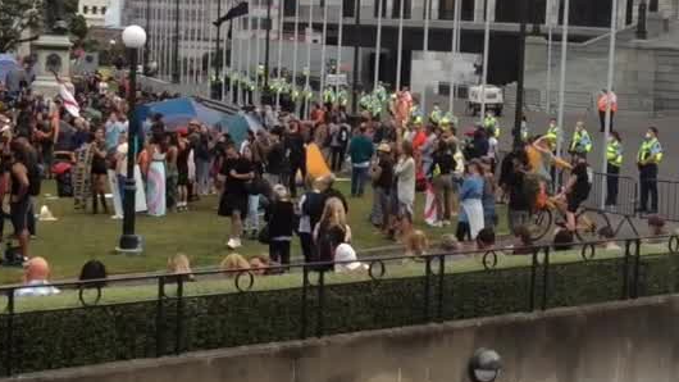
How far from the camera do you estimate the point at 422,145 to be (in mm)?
34302

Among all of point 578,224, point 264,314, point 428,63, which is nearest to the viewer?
point 264,314

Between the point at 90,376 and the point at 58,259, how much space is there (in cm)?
930

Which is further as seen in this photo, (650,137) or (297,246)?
(650,137)

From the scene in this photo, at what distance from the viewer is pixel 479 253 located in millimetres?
18205

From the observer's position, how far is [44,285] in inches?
575

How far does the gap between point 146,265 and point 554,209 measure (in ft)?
23.7

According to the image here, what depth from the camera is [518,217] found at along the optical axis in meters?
27.7

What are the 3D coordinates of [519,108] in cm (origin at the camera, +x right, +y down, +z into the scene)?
(349, -160, 3167)

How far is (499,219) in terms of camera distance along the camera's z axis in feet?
101

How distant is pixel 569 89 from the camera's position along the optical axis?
7437 centimetres

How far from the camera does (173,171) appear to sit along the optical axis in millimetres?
30423

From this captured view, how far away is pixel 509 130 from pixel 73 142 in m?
32.2

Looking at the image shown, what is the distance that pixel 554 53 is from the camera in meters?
77.8

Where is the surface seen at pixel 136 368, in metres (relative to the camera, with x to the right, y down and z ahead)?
(-1.78, 1.56, 14.60)

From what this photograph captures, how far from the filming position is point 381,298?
55.6 ft

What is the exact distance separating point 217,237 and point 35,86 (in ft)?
95.8

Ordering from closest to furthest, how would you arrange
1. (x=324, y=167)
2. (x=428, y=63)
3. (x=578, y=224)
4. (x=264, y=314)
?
(x=264, y=314)
(x=578, y=224)
(x=324, y=167)
(x=428, y=63)

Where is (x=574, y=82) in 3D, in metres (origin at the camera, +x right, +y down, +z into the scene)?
(10.69, -4.93, 74.23)

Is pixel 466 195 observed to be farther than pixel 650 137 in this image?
No

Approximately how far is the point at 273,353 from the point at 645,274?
6.08m

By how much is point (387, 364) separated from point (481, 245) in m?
2.77

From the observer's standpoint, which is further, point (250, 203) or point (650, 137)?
point (650, 137)
